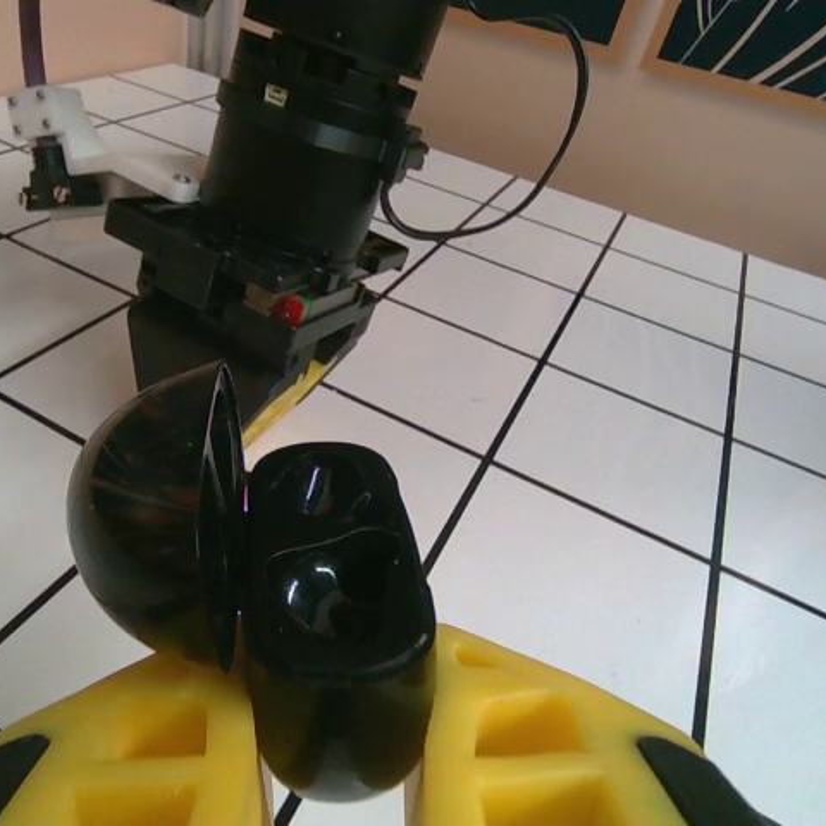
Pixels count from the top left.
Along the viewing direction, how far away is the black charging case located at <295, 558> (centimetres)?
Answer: I'd say 8 cm.
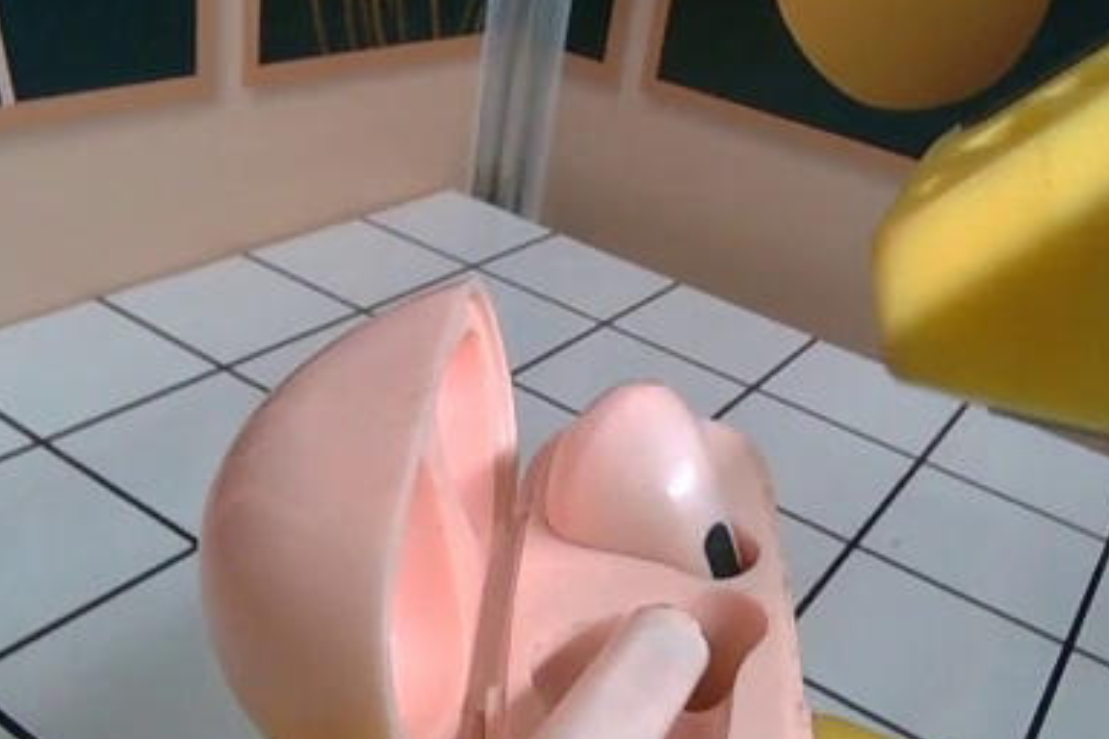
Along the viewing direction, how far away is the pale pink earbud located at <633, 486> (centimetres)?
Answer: I'd say 8 cm.
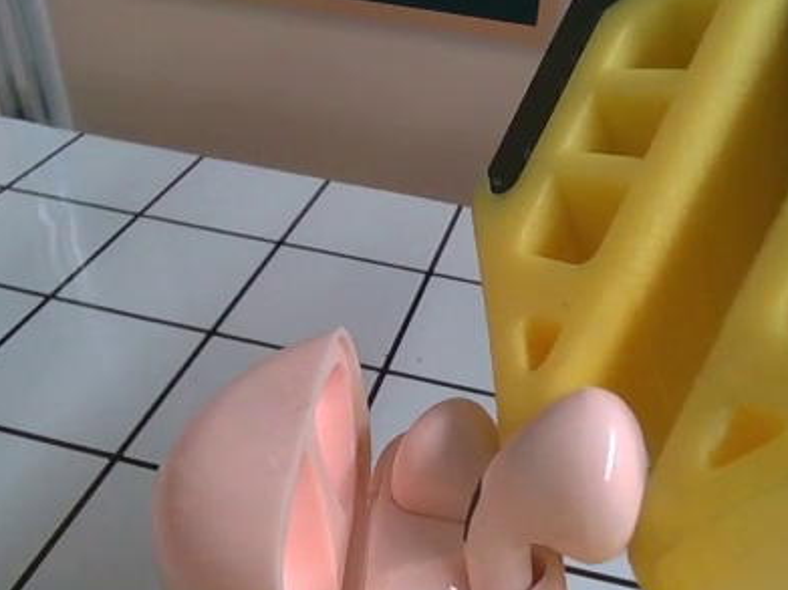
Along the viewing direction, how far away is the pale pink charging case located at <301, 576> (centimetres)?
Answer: I'd say 7 cm.
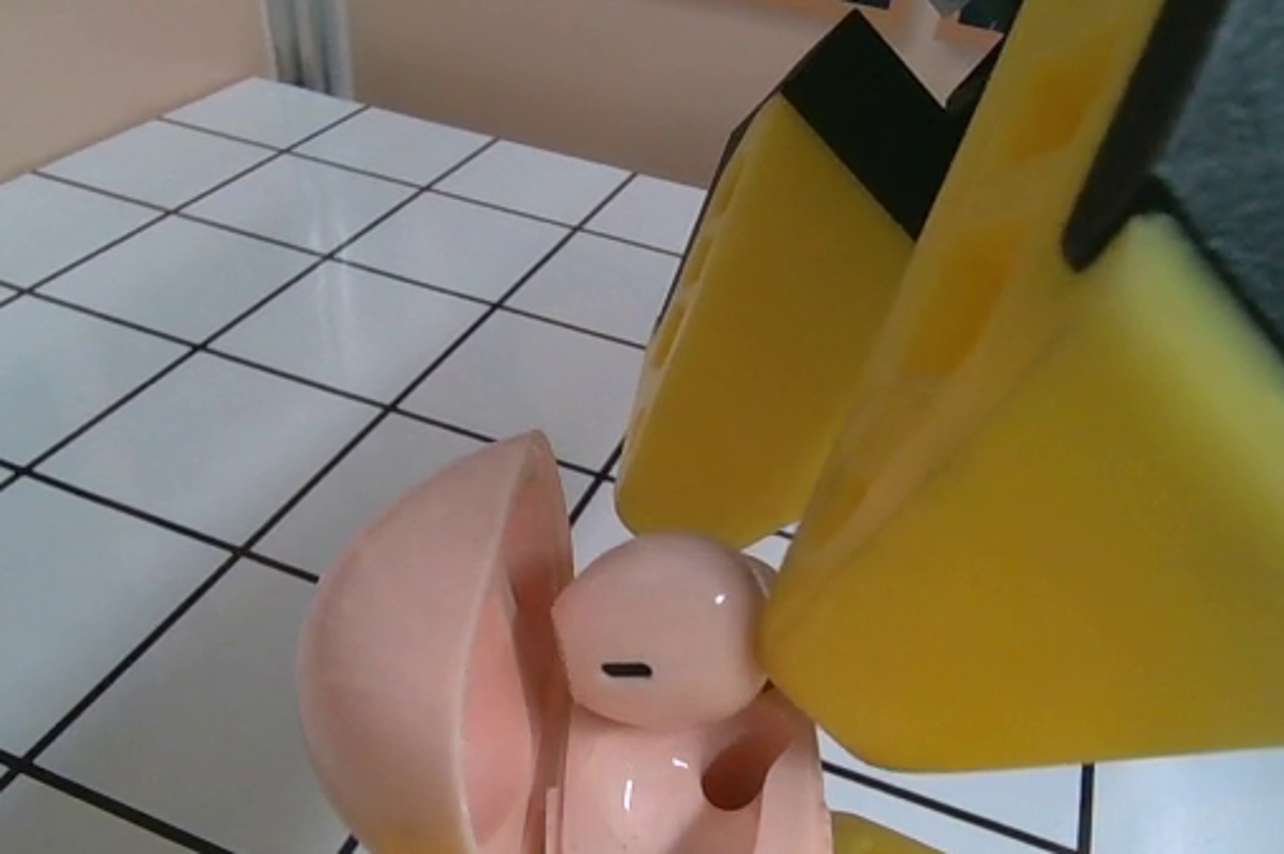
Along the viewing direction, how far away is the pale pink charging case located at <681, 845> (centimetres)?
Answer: I'd say 8 cm.
